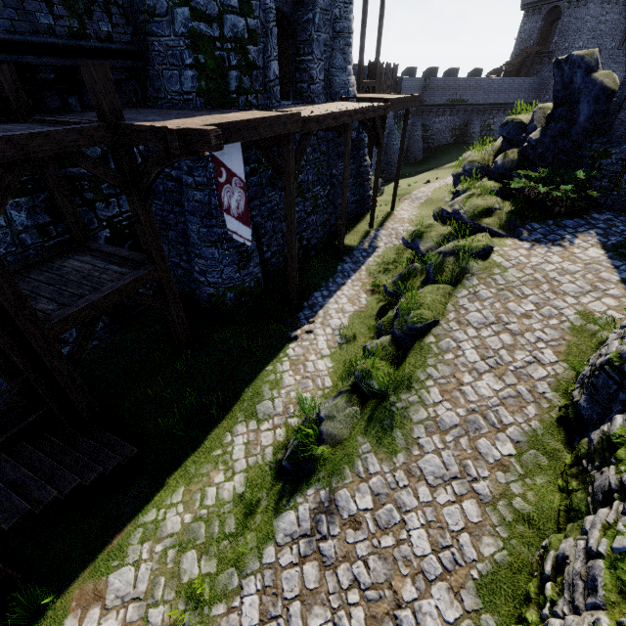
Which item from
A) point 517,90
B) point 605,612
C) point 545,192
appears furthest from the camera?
point 517,90

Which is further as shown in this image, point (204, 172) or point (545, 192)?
point (545, 192)

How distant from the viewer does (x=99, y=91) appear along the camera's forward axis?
5762 mm

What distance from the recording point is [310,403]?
23.6 ft

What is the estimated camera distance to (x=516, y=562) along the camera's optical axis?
4.65 m

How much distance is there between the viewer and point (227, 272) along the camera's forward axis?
10406 mm

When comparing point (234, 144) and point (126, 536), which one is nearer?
point (126, 536)

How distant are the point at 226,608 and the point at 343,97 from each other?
696 inches

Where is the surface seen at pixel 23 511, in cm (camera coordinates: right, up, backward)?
(-457, -313, -495)

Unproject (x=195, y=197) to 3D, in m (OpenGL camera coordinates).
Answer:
(-3.61, 3.55, -9.59)

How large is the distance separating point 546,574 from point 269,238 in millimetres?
11247

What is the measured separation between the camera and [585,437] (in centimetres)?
524

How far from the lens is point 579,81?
468 inches

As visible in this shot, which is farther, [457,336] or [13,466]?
[457,336]

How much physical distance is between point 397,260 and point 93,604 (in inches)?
543

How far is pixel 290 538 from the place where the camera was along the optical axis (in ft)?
17.5

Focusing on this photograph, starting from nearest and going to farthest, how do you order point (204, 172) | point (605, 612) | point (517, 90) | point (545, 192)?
point (605, 612)
point (204, 172)
point (545, 192)
point (517, 90)

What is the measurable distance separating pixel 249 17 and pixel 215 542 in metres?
13.7

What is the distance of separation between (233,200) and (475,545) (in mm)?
8308

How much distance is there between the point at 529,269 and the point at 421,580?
8288 millimetres

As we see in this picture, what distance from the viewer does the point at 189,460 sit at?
6996mm

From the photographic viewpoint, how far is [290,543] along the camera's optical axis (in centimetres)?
527

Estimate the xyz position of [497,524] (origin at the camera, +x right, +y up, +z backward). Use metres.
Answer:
(2.97, -3.41, -5.05)
